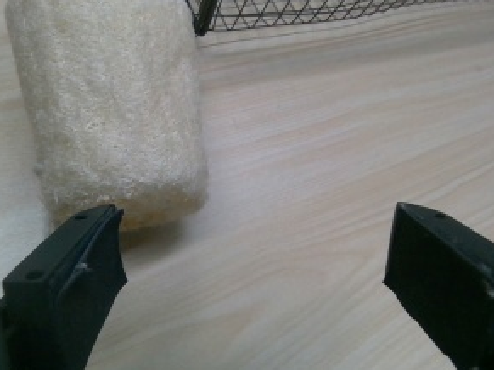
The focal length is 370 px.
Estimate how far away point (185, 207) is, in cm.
13.1
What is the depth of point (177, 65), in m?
0.126
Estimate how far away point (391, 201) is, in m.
0.204
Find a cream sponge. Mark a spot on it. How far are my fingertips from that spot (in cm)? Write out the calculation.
Where the fingertips would meet: pixel (250, 226), depth ≈ 11.4 cm
Cream sponge: pixel (106, 50), depth ≈ 11.0 cm
Forward = object depth - fingertip depth = 11.0 - 11.4 = -0.4 cm
Right of the fingertips ≈ -4.4 cm
Down from the fingertips ≈ -5.3 cm
Distance = sqrt(forward^2 + right^2 + down^2) = sqrt((-0.4)^2 + (-4.4)^2 + (-5.3)^2) = 6.9 cm
